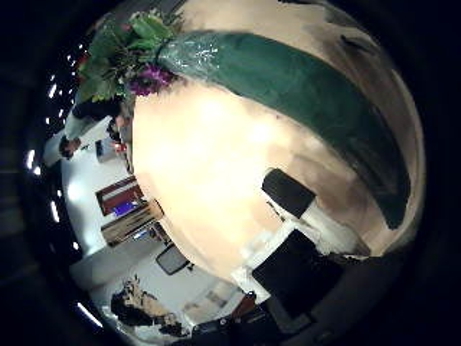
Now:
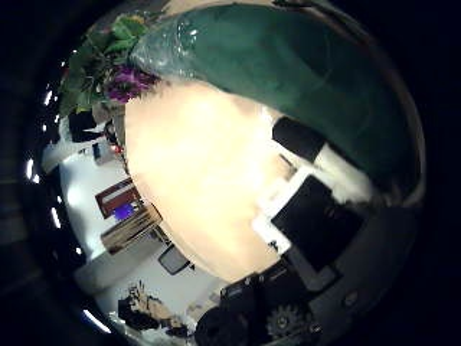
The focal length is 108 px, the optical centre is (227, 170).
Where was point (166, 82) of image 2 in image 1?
[183, 82]
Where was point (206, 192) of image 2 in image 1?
[213, 181]
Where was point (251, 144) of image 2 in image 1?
[254, 136]
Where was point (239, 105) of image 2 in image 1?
[246, 105]
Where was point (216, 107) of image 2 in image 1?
[227, 106]
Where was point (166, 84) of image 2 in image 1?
[182, 83]
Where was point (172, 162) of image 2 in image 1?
[181, 155]
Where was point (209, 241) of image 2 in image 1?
[211, 234]
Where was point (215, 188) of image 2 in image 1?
[221, 176]
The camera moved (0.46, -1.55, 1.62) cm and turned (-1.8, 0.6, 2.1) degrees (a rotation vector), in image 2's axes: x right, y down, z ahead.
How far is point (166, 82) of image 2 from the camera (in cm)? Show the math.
In image 1: (183, 82)
Lens distortion: too large to triangulate
Estimated depth ~ 9.8 cm
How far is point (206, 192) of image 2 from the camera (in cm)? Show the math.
In image 1: (213, 181)
Lens distortion: small
With the camera's turn undone = (213, 181) rotated by (1.8, -0.6, -2.1) degrees = (212, 178)
Shift in y = 178 - 192 = -14 px
Pixels from centre = 178 - 170 = 8 px
Depth = (focal length * move down - pixels from centre * move ahead) / shift = (108 * (-1.55) - 8 * 1.62) / (-14) = (-167.4 - 12.96) / (-14) = -180.36 / (-14) = 12.9 cm
